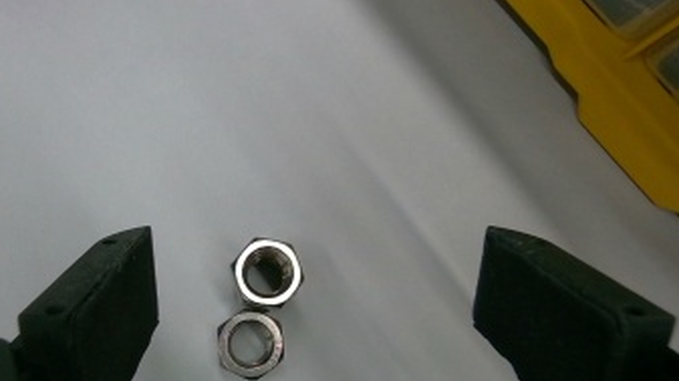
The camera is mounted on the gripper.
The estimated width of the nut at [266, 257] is 2 centimetres.
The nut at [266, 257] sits 15 centimetres from the camera.
